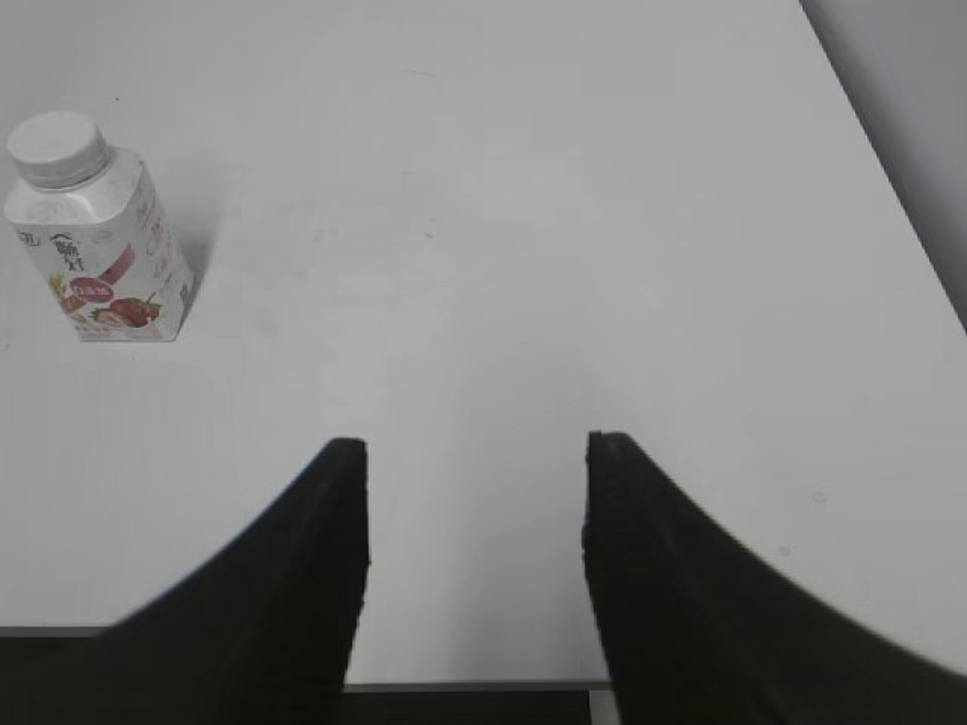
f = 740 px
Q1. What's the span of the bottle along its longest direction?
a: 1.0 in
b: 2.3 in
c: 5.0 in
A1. c

